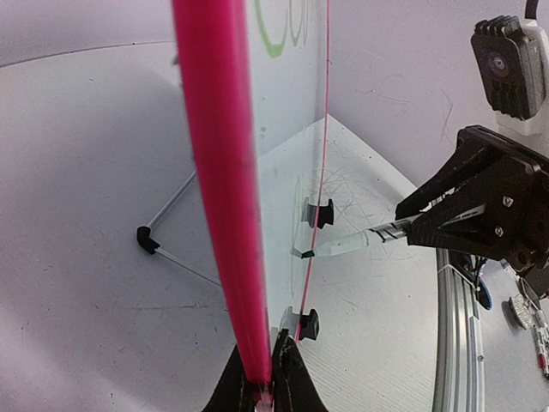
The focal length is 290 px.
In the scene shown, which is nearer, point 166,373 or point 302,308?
point 166,373

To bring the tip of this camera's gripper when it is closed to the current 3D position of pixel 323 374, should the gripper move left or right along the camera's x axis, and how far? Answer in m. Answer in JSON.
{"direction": "right", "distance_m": 0.050}

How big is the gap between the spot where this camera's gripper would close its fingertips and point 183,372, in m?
0.121

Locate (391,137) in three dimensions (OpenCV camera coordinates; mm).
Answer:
(310, -156, 672)

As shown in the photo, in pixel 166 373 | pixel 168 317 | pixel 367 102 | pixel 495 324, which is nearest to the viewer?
pixel 166 373

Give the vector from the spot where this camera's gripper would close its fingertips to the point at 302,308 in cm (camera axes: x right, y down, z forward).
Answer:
(3.3, 4.9, 16.5)

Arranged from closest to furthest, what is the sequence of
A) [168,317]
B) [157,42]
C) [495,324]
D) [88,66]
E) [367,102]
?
[168,317], [88,66], [495,324], [157,42], [367,102]

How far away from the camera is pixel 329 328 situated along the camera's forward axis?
26.4 cm

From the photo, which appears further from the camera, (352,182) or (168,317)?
(352,182)

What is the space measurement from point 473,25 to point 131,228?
749 millimetres

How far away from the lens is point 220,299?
232 millimetres

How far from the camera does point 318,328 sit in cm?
25.0

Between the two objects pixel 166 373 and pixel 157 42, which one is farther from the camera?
pixel 157 42

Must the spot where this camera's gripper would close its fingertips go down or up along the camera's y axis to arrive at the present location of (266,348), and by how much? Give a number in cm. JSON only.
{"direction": "up", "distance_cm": 1.9}

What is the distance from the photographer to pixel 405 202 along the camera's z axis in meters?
0.159

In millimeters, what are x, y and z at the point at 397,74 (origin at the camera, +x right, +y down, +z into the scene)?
(307, -297, 597)

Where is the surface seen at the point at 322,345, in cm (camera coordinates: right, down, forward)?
(5.1, 13.5, 24.7)

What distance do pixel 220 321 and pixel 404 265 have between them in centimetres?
30.8

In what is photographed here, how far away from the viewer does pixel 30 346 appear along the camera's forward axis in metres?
0.129

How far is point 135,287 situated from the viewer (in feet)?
0.660

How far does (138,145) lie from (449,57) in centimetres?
65.6

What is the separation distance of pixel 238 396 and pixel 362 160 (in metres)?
0.588

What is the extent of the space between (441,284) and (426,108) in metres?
0.412

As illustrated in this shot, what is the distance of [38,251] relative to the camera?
0.568 ft

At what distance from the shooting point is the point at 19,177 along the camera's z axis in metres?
0.199

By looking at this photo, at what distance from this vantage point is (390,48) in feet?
1.886

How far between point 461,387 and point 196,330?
342mm
